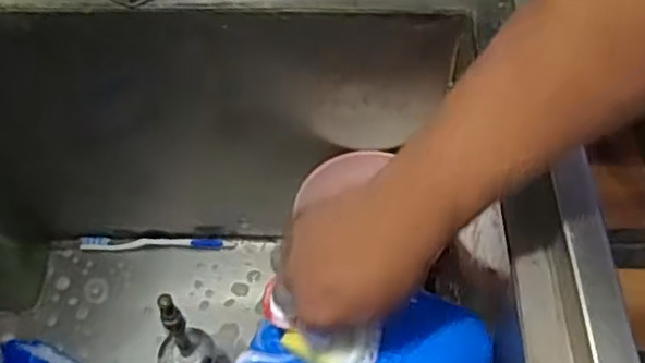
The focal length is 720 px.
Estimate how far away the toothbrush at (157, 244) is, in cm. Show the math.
Edge pixels: (77, 244), (236, 244)
Physical size parallel to the image plane: about 19.5 cm
Size in pixels = 236 - 77 = 159 px
Distance = focal length * physical size / size in pixels = 720 * 19.5 / 159 = 88.3 cm
